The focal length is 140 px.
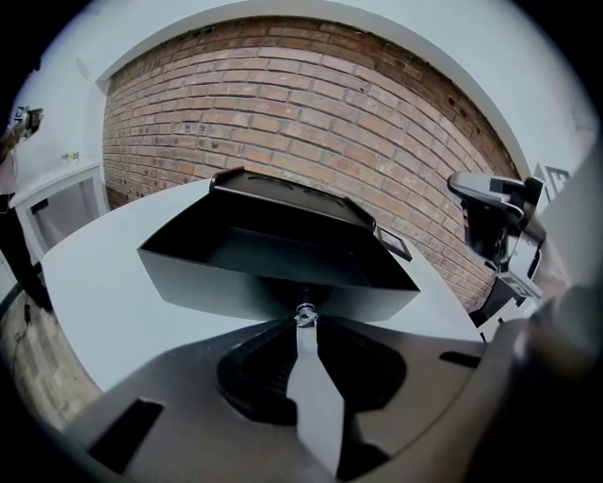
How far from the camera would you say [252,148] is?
45.1cm

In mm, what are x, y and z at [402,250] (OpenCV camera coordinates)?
(285, 20, 361)

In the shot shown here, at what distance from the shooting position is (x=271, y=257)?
0.593ft

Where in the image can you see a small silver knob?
(304,312)

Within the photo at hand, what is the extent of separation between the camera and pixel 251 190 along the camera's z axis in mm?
179

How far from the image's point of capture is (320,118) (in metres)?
0.38

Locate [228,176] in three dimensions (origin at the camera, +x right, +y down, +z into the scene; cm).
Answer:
(-11.4, -10.1, 18.8)

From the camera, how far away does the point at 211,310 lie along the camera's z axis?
0.11m

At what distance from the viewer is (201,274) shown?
82 mm

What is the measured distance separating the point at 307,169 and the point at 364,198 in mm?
236

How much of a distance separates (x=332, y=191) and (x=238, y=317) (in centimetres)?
49.5

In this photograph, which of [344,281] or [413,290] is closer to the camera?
[413,290]

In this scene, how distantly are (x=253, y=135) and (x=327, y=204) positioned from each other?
44.2 cm

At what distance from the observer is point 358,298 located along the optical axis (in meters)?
0.13

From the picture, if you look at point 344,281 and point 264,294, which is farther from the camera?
point 344,281

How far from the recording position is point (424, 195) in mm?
452

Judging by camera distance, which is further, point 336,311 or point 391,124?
point 391,124

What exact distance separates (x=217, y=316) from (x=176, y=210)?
0.705ft
